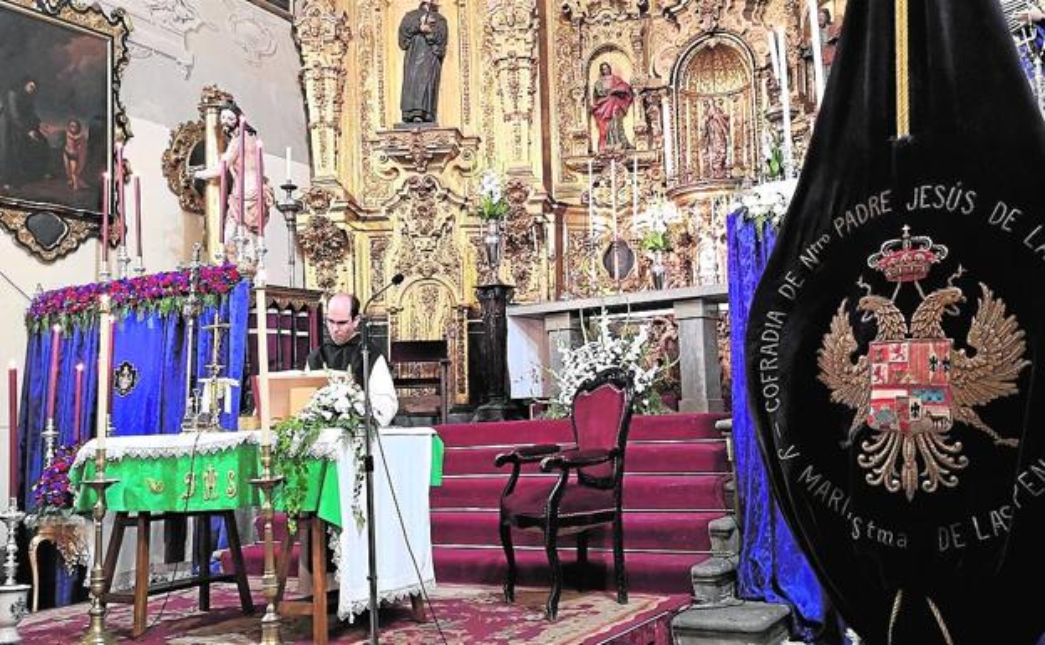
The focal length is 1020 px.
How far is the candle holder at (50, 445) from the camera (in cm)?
652.3
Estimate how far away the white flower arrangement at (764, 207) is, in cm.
445.7
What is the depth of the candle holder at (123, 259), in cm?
855.5
